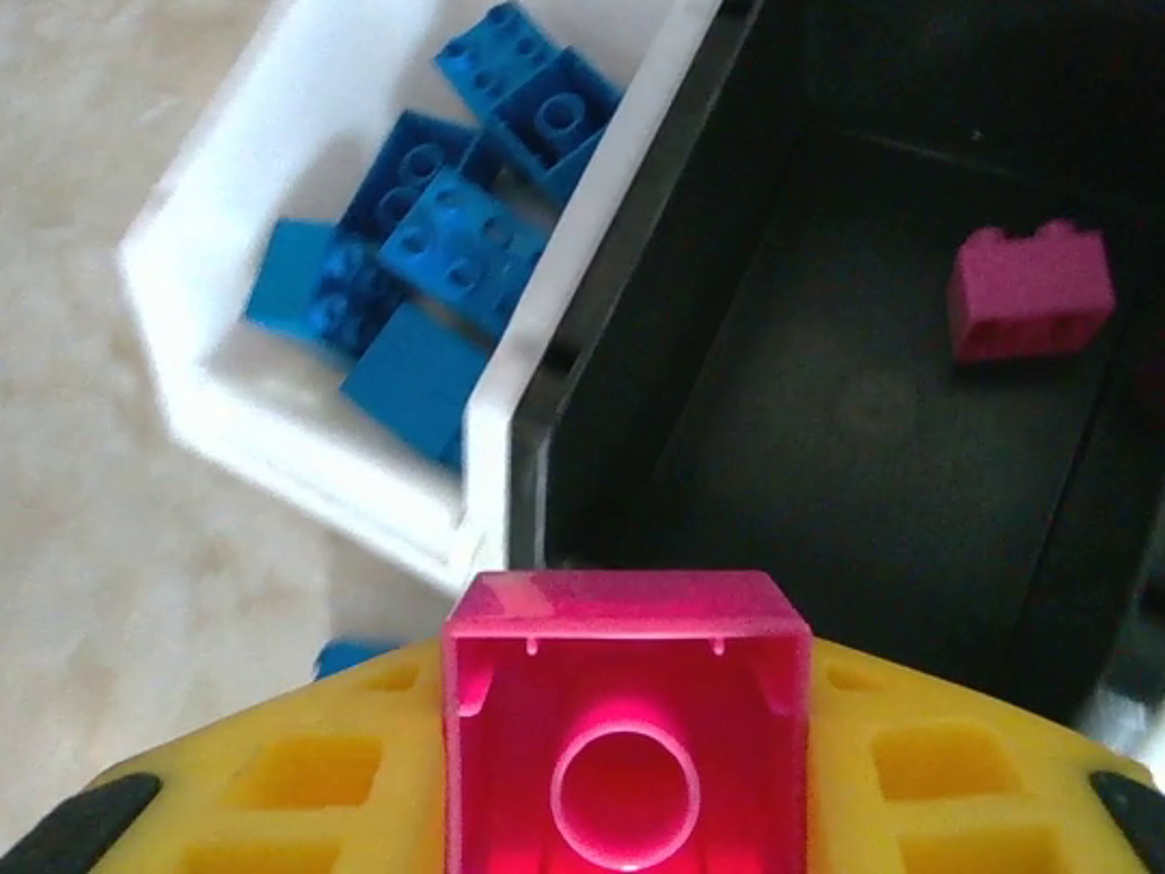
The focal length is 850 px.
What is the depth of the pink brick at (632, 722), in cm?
7.0
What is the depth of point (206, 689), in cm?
25.7
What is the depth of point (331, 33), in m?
0.240
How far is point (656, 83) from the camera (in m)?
0.190
